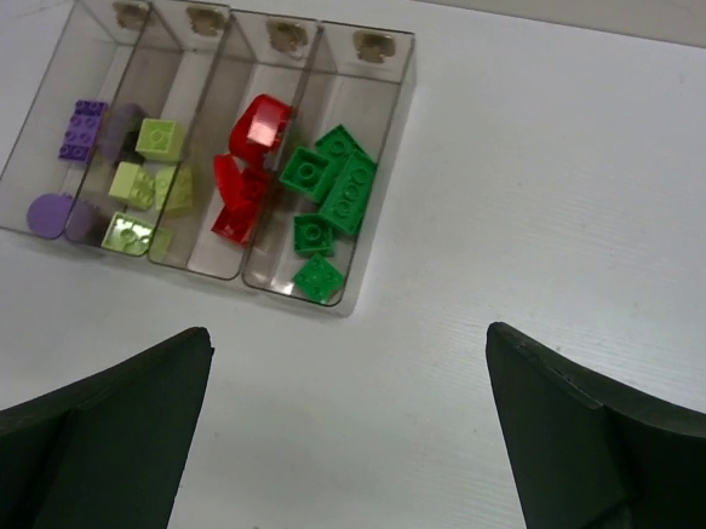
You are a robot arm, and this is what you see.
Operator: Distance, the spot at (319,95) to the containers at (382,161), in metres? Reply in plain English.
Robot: A straight line from the spot at (319,95) to the containers at (382,161) would be 0.091 metres long.
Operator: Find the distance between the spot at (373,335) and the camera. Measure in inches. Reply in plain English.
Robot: The spot at (373,335) appears at a camera distance of 15.2 inches.
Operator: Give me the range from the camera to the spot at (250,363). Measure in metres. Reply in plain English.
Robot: The distance between the lens and the spot at (250,363) is 0.395 metres.
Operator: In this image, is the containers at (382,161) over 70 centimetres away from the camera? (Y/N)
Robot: N
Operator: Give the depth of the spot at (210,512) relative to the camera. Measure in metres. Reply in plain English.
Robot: From the lens, the spot at (210,512) is about 0.369 metres away.
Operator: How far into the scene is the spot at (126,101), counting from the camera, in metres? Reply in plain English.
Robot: The camera is separated from the spot at (126,101) by 0.420 metres.
